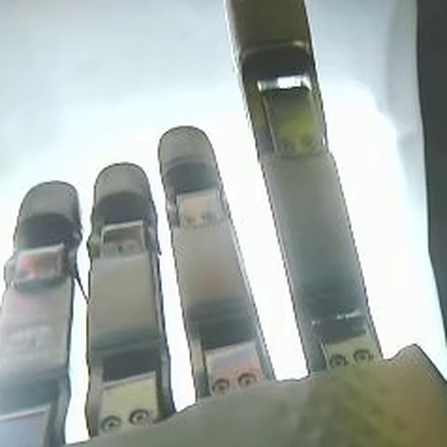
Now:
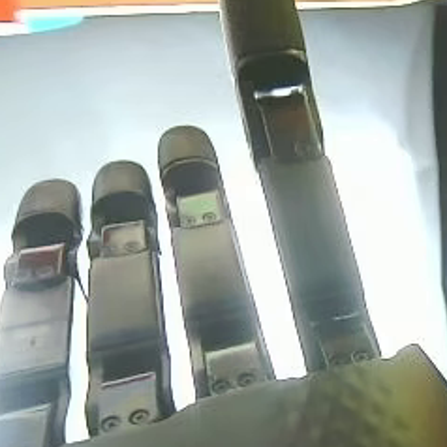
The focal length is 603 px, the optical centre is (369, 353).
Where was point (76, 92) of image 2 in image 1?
[32, 63]
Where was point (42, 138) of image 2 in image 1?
out of view
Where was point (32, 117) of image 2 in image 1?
out of view
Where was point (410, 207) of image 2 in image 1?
[396, 176]
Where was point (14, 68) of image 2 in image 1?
out of view
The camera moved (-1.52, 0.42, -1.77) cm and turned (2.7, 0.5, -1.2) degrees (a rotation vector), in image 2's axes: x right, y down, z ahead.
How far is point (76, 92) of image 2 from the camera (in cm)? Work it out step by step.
Match in image 1: (32, 63)
Lens distortion: too large to triangulate
Depth by eye ≈ 36.9 cm
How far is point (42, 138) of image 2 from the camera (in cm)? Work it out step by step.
Match in image 1: out of view, so can't triangulate
Depth by eye ≈ 36.6 cm
